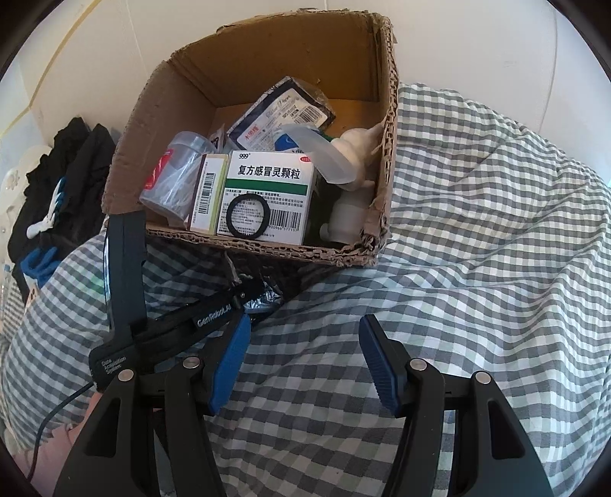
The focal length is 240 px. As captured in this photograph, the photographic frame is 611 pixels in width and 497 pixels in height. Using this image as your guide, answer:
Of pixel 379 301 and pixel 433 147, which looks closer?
pixel 379 301

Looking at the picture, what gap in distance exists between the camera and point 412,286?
0.631ft

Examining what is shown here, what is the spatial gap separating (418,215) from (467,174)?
100 millimetres

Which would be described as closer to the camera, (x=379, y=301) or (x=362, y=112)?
(x=379, y=301)

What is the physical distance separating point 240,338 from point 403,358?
0.224 ft

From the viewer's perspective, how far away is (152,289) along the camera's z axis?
232 mm

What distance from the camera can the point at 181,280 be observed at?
24.9 centimetres

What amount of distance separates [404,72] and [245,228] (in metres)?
0.393

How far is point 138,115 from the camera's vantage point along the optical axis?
7.18 inches

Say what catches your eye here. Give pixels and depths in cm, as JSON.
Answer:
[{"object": "cardboard box", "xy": [267, 76], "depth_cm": 22.7}, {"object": "checked bedsheet", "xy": [476, 229], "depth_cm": 22.4}]

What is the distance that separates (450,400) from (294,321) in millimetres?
157

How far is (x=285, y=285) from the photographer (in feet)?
0.782

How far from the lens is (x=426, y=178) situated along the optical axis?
25.1 cm

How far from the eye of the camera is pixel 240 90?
0.830ft

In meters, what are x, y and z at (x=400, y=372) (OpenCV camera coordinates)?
(0.032, 0.039, 0.068)

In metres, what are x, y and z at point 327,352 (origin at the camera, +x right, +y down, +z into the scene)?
(0.015, 0.067, 0.156)

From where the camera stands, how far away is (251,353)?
20.1 cm

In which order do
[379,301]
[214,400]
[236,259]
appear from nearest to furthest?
[214,400] → [379,301] → [236,259]
